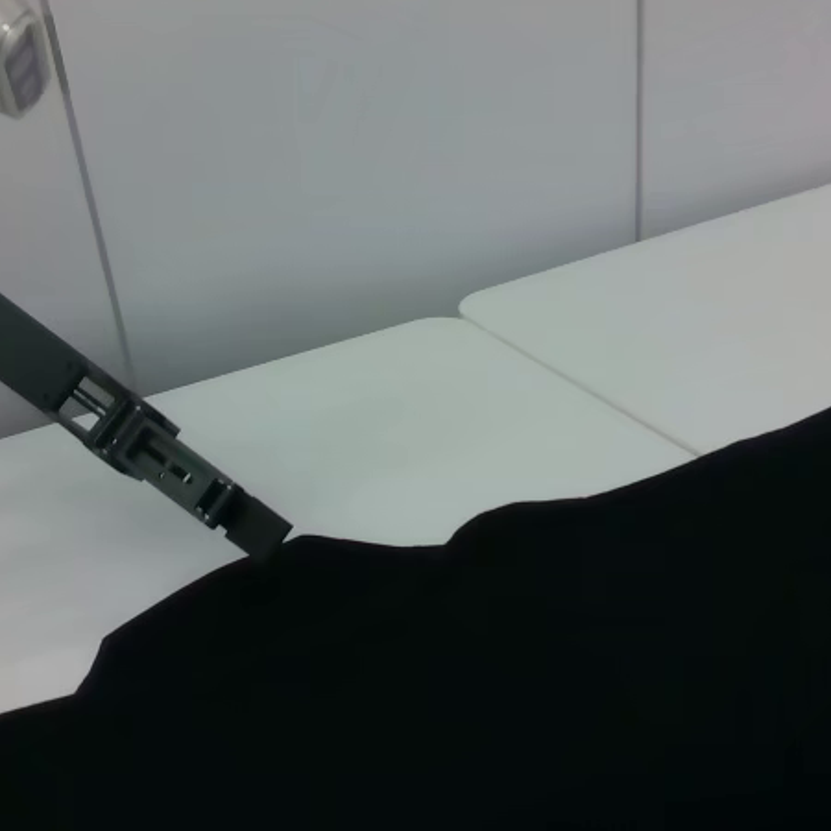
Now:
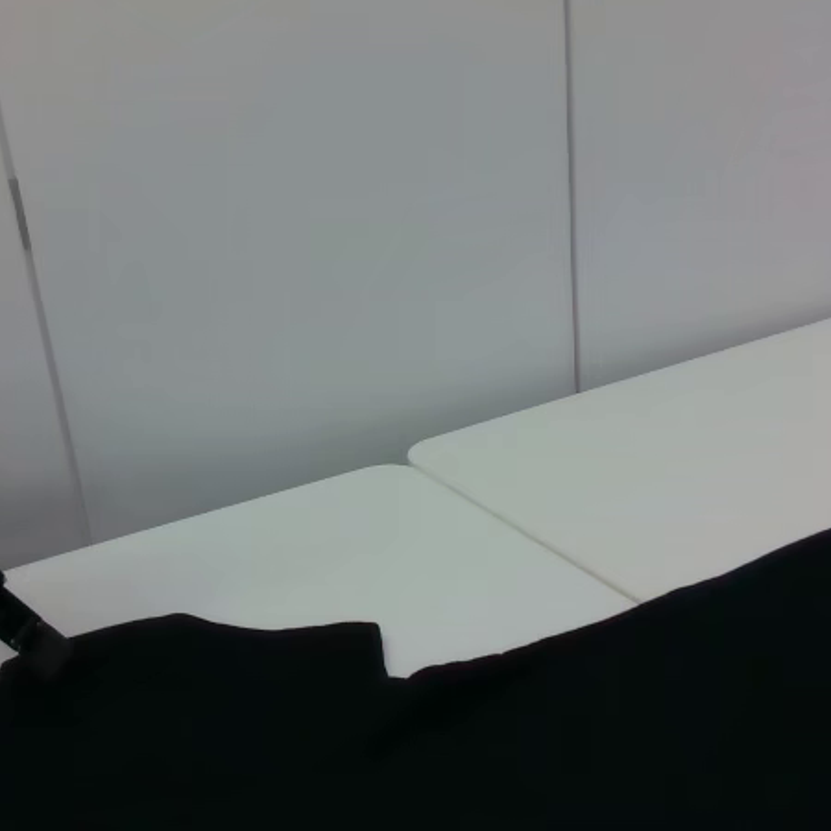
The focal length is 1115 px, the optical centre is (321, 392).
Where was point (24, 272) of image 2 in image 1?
[63, 113]
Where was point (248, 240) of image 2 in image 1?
[294, 78]
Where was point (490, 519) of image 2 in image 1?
[545, 371]
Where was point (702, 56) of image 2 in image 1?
out of view
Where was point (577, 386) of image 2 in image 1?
[637, 234]
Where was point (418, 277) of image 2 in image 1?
[473, 117]
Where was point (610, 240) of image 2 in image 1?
[680, 75]
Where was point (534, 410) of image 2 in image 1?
[592, 259]
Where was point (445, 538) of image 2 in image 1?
[499, 389]
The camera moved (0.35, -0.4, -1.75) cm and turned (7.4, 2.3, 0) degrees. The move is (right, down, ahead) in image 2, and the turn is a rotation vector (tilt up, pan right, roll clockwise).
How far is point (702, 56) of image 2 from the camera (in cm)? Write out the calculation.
In image 1: out of view, so can't triangulate
Depth by eye: about 83.9 cm
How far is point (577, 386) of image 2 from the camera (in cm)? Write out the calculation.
In image 1: (637, 234)
Lens distortion: small
With the camera's turn undone = (637, 234) rotated by (-7.4, -2.3, 0) degrees = (586, 380)
Disparity in x = 586 - 577 = 9 px, too small to triangulate
Depth by eye: about 89.2 cm
